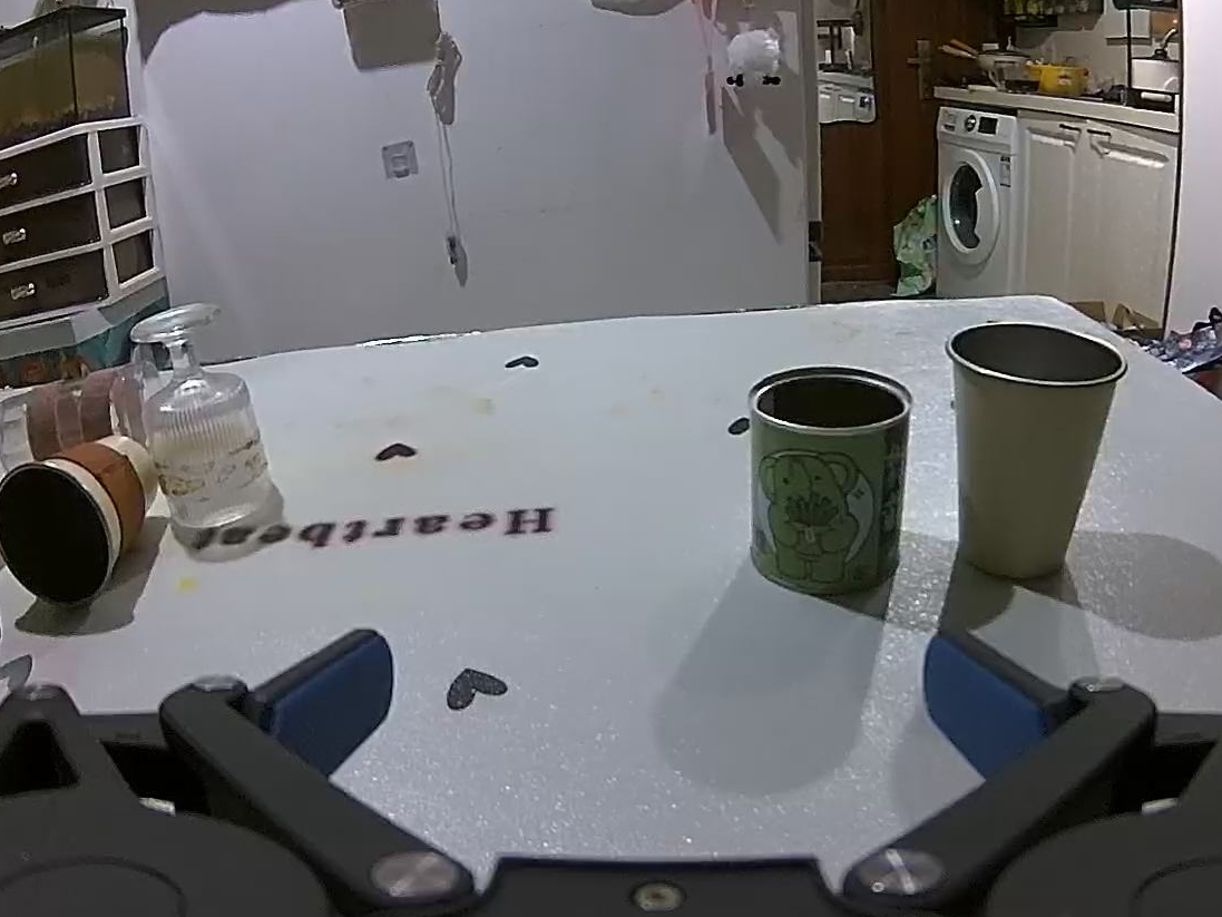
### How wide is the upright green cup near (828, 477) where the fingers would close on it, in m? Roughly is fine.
About 0.07 meters across.

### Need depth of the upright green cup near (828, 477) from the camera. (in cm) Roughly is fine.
Somewhere near 34 centimeters.

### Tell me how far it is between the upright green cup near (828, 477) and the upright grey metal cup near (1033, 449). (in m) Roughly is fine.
0.09 meters

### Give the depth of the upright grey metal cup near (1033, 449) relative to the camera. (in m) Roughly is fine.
The camera is 0.32 meters from the upright grey metal cup near (1033, 449).

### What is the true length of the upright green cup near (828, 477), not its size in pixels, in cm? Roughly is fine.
11 centimeters or so.

